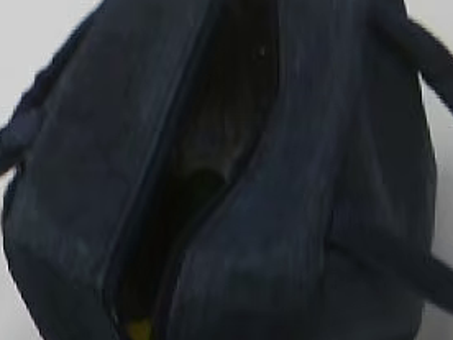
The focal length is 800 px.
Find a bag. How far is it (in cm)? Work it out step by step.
Position in the image: (220, 151)
Opposite edges: (44, 339), (448, 54)
Span in the image = sqrt((448 - 44)^2 + (339 - 54)^2) = 494 px
Real span ≈ 20.2 cm
Depth = focal length * real span / span in the image = 800 * 20.2 / 494 = 32.7 cm
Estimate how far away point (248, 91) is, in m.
0.325
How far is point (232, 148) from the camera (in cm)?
31.2
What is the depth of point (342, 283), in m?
0.283
